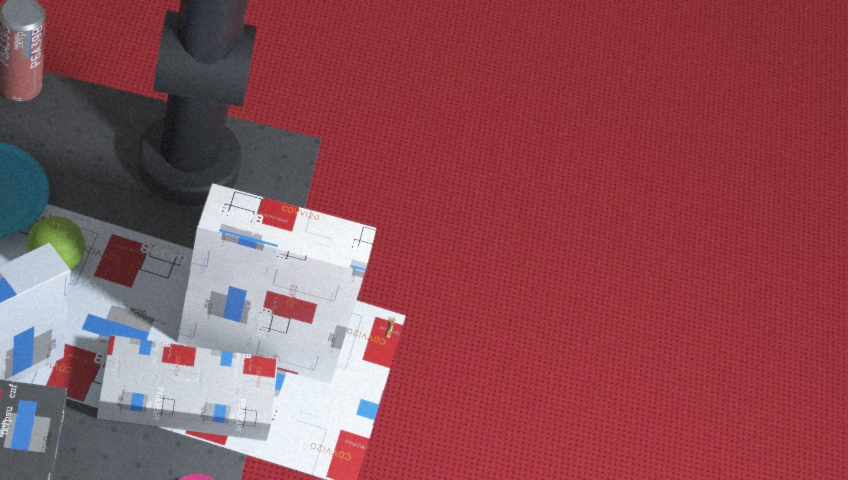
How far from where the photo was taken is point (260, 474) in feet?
8.736

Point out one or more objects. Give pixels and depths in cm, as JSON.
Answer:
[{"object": "can", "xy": [21, 49], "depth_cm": 212.0}]

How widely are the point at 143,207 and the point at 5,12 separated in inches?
10.76

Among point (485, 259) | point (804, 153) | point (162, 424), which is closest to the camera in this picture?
point (162, 424)

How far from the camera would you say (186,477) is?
6.325 ft

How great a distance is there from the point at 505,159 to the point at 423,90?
19.3 cm

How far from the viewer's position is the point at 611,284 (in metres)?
2.997

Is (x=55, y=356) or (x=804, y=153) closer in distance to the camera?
(x=55, y=356)

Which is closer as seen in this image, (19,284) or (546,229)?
(19,284)

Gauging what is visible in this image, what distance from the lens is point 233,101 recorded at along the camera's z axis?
2024 millimetres

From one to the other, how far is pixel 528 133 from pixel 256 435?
1.287m

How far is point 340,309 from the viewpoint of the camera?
1.936 meters

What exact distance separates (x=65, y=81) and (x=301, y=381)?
0.498m

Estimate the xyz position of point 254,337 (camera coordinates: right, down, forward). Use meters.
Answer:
(-0.186, 0.107, 2.007)

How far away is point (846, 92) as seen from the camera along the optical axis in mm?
3368

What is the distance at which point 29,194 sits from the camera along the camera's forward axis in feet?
6.923

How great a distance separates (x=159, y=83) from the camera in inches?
78.87

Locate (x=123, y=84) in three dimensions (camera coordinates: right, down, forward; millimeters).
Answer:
(-499, -258, 3038)
